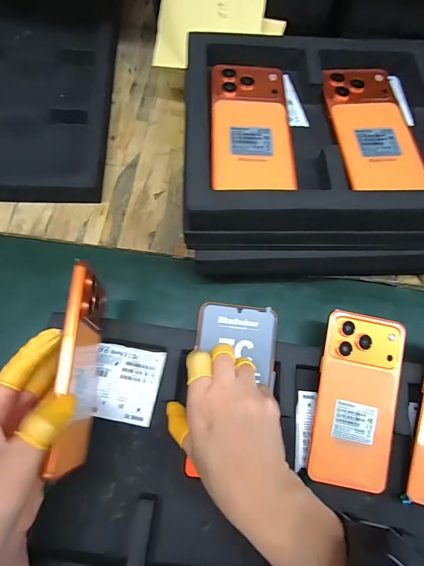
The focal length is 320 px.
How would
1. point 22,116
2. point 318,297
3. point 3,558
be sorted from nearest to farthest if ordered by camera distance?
point 3,558 → point 318,297 → point 22,116

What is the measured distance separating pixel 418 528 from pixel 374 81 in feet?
1.443

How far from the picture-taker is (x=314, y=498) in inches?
8.61

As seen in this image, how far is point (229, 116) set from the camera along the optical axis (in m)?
0.312

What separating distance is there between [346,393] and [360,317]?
77 millimetres

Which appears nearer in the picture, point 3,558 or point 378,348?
point 3,558

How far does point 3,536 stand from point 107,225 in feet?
0.982

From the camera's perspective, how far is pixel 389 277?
390 millimetres

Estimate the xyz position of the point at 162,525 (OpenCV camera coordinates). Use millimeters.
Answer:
(-43, 211, 270)

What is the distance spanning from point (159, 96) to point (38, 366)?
1.379 ft

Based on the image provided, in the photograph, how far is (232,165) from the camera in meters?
0.290

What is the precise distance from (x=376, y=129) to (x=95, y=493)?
0.433 m

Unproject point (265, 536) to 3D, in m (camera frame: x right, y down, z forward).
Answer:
(0.035, 0.165, 0.200)

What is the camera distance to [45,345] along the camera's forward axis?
0.238m

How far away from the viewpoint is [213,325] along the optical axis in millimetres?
307

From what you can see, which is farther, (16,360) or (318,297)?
(318,297)

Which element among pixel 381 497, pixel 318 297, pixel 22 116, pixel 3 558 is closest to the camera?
pixel 3 558

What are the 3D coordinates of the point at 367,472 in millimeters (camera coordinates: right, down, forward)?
(149, 181, 295)

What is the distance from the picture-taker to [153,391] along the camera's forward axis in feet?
1.029

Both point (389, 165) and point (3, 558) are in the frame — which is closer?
point (3, 558)

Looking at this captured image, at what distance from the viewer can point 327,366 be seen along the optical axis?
31.1 centimetres

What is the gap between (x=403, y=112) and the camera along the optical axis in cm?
33.6

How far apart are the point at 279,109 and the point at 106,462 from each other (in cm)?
37.5
